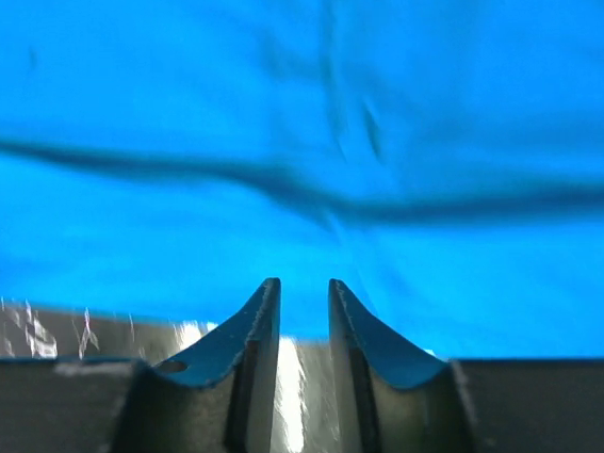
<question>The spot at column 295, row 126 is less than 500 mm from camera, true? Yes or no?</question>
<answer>Yes.</answer>
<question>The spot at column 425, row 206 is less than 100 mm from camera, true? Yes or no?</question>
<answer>No.</answer>
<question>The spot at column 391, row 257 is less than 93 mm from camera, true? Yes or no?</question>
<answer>No.</answer>
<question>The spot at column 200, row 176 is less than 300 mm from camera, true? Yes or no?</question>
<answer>Yes.</answer>
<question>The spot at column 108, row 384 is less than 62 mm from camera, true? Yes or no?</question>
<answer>Yes.</answer>
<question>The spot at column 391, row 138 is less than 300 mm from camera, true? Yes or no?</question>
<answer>Yes.</answer>
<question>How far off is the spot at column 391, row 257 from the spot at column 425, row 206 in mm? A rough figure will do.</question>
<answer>32 mm.</answer>
